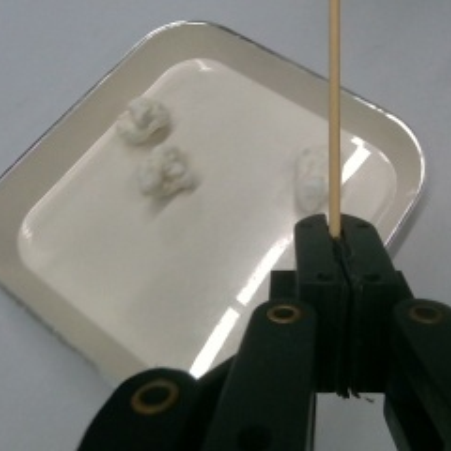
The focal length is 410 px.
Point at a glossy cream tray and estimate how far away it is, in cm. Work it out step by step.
Pixel: (136, 267)
Edge pixels: (58, 334), (288, 61)
Apparent size = √((288 − 58)² + (334 − 61)²) = 357 px
Real size ≈ 14.9 cm
Distance from the camera = focal length × real size ÷ apparent size = 410 × 14.9 ÷ 357 = 17.1 cm
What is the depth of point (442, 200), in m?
0.181
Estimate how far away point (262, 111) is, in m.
0.198
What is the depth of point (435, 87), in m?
0.203
